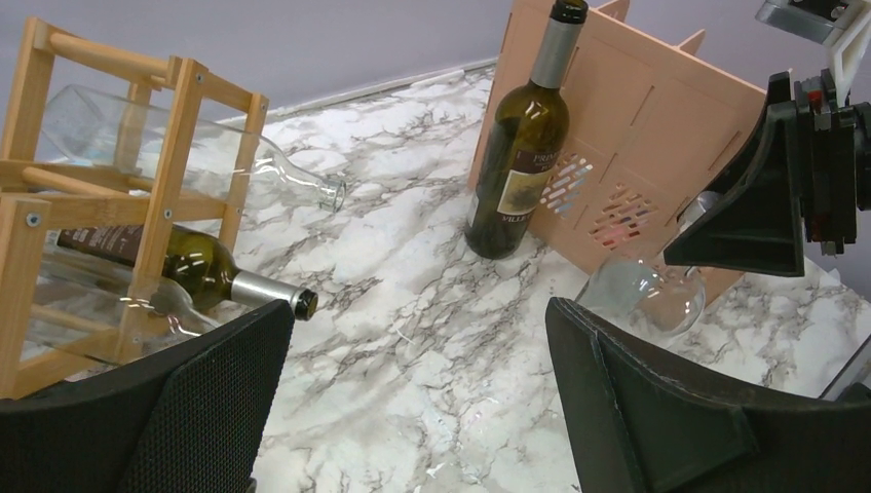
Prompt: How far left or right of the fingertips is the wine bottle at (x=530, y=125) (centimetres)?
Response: right 9.4 cm

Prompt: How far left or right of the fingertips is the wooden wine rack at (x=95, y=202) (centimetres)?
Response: left 21.0 cm

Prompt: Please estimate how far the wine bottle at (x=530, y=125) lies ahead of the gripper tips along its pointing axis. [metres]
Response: 0.272 m

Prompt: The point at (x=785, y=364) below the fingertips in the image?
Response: yes

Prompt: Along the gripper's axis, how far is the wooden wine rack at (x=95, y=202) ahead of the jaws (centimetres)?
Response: 12.4 cm

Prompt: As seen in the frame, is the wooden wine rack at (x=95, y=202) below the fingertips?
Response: no

